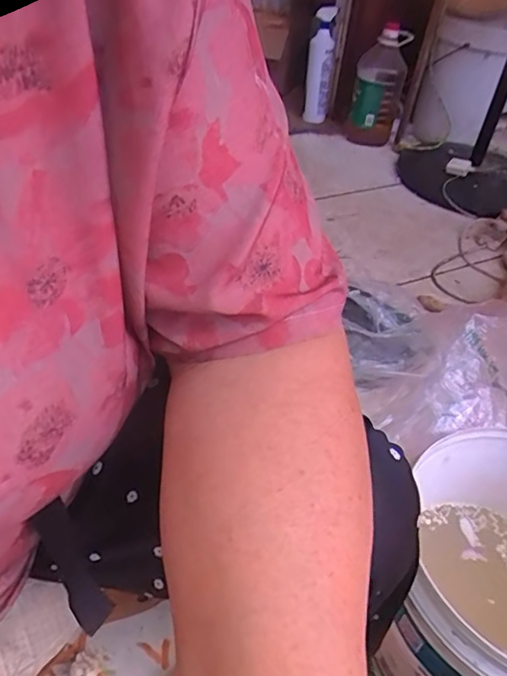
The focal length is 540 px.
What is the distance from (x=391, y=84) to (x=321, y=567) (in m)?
1.77

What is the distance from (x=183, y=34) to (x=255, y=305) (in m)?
0.10

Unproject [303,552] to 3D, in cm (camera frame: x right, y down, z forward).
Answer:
(1.8, 7.5, 19.1)

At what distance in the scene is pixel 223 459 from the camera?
0.21m

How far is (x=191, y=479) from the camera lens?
0.709 ft

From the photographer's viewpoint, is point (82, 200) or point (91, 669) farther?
point (91, 669)

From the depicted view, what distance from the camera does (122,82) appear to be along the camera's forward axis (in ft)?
0.56

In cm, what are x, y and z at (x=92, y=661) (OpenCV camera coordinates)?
(-18.3, 36.8, 61.7)

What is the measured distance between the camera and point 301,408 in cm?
21.8

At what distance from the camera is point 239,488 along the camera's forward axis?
20.1 cm

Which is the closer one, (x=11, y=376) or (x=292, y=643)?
(x=292, y=643)

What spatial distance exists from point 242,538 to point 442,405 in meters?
0.54

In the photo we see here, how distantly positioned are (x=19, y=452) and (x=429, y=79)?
1.86 metres

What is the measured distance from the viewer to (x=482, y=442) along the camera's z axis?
61.1 cm

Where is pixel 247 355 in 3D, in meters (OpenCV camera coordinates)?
(-0.003, 0.008, 0.235)

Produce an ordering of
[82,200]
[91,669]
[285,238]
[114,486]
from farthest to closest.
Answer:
[91,669]
[114,486]
[285,238]
[82,200]

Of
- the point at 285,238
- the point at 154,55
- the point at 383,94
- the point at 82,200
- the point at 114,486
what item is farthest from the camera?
the point at 383,94

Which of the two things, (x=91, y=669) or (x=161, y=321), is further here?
(x=91, y=669)

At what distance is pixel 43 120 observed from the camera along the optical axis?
0.18 metres

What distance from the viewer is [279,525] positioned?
194 millimetres

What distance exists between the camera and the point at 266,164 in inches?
8.63

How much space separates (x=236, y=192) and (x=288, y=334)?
0.209ft

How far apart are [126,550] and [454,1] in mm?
1897
